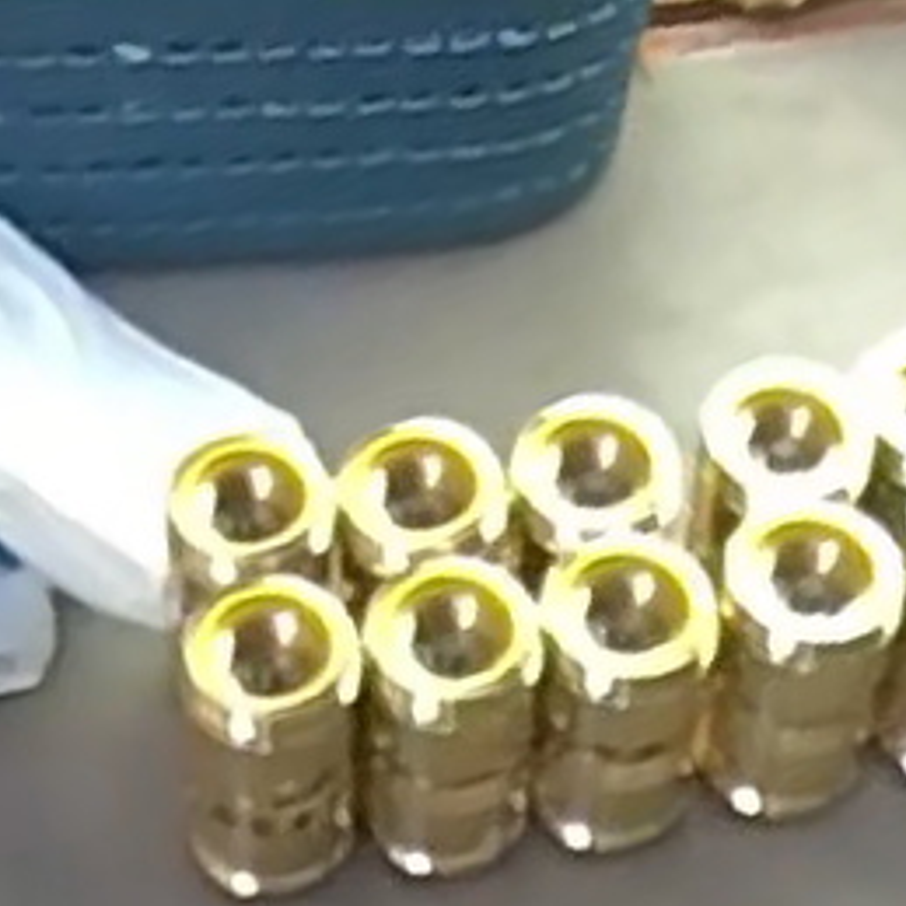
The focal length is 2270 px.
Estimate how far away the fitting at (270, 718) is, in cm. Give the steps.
Opposite edges: (270, 576), (270, 901)
Real size ≈ 6.1 cm
Apparent size = 901 - 576 = 325 px
Depth = focal length * real size / apparent size = 2270 * 6.1 / 325 = 42.6 cm
